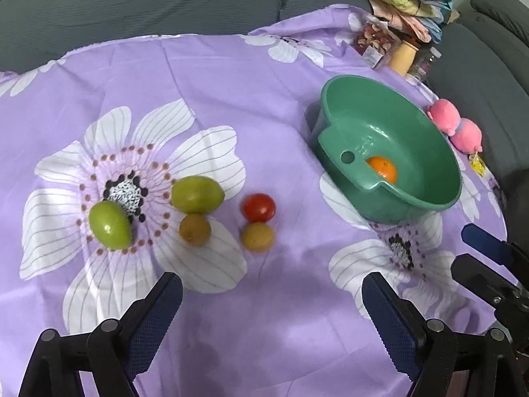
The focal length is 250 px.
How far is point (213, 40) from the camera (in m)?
0.389
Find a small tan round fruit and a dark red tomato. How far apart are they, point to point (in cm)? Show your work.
Small tan round fruit: at (258, 236), depth ≈ 20.0 cm
Dark red tomato: at (258, 207), depth ≈ 21.3 cm
Difference across the image ≈ 2.3 cm
Depth difference = 21.3 - 20.0 = 1.3 cm
Total distance = √(difference across the image² + depth difference²) = √(2.3² + 1.3²) = 2.6 cm
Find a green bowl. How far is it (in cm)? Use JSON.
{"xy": [365, 120], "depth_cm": 33.4}
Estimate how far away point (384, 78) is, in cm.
54.9
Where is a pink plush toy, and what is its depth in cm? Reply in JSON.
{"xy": [445, 115], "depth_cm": 46.9}
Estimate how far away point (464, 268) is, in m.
0.112
